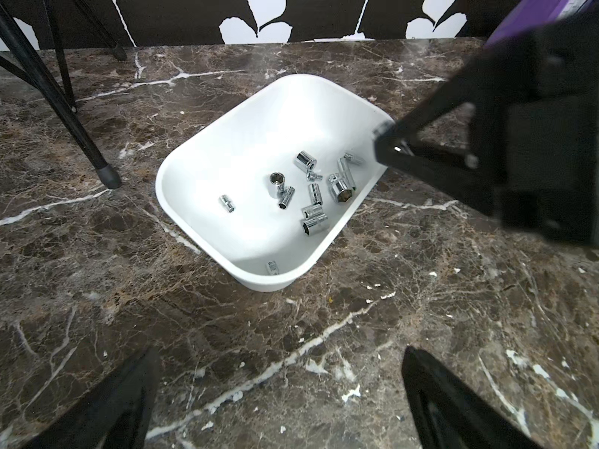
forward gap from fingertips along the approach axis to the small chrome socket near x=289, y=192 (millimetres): 210
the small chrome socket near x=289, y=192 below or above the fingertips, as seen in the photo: above
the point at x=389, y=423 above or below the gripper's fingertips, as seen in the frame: below
